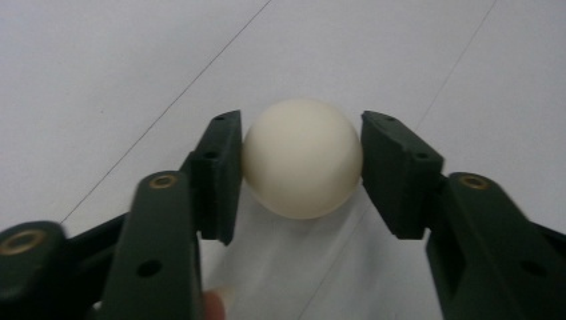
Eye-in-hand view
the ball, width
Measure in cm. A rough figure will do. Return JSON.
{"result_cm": 4}
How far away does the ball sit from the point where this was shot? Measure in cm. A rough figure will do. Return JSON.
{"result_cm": 9}
